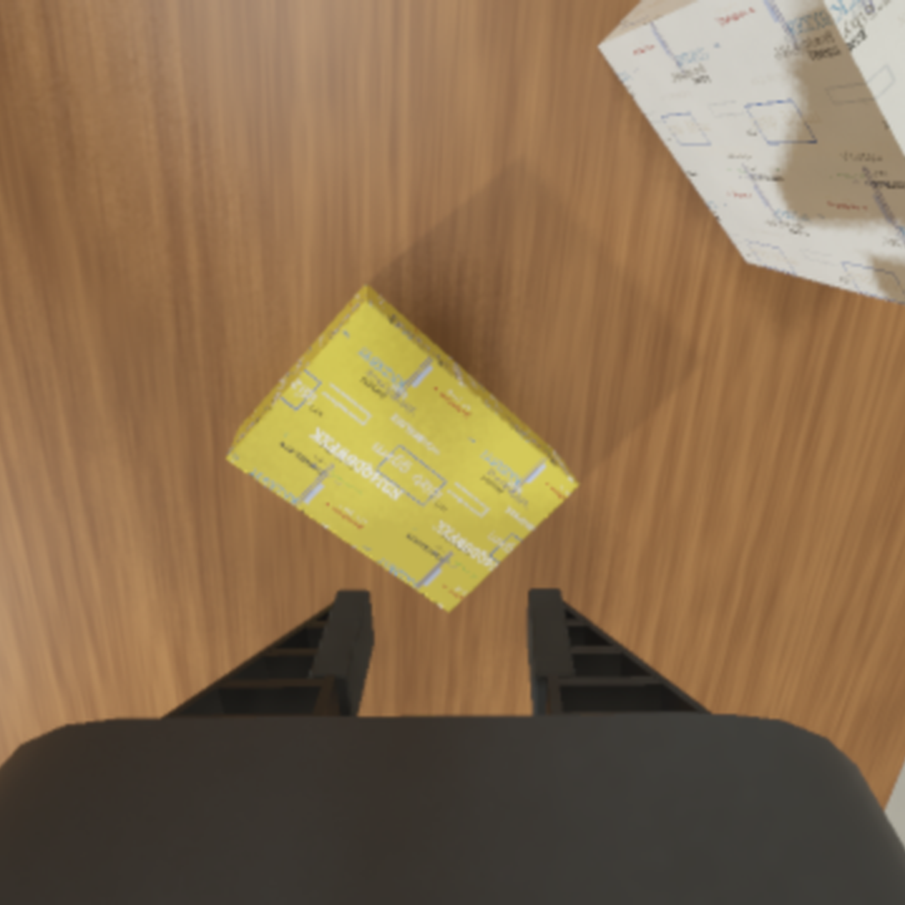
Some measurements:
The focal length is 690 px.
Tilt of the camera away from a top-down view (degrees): 24
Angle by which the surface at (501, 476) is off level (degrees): 0
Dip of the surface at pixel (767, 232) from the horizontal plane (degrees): 90
